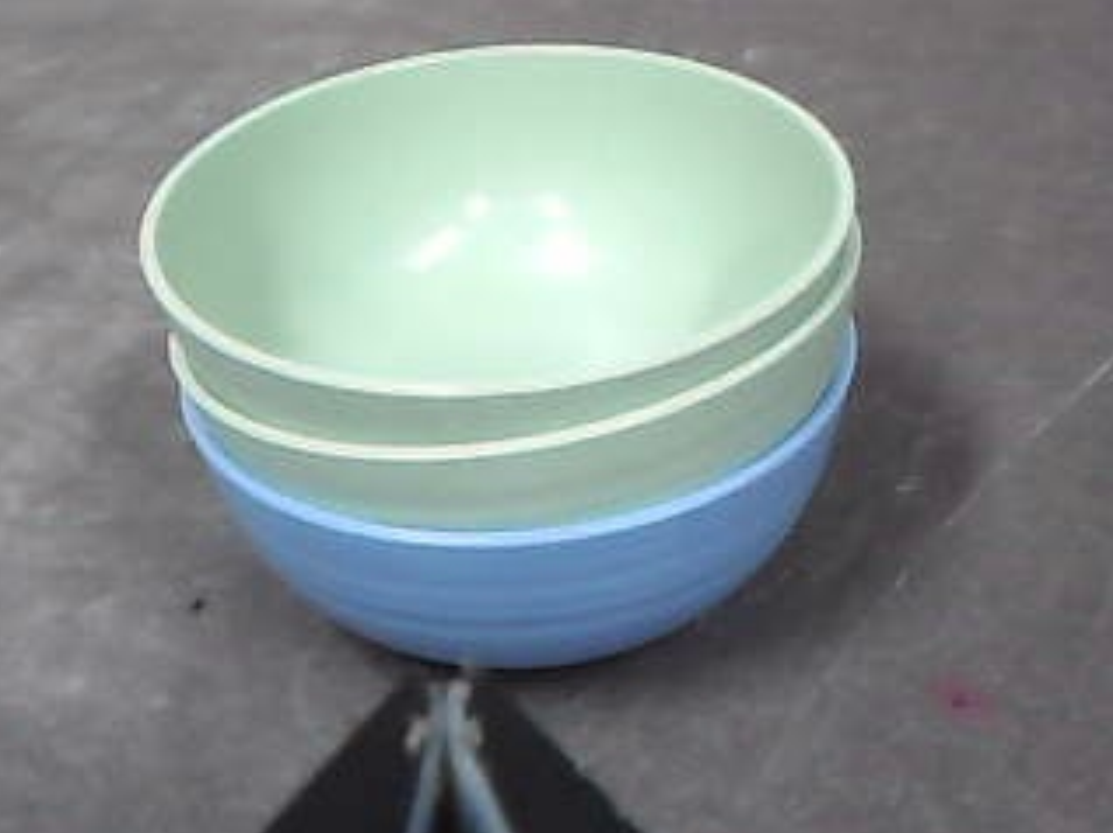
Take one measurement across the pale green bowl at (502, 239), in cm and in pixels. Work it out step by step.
True size ~ 12.7 cm
Opposite edges: (157, 290), (853, 191)
Apparent size = sqrt((853 - 157)**2 + (290 - 191)**2) = 703 px
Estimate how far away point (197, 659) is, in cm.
33.1
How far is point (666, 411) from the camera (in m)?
0.259
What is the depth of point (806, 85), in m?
0.547
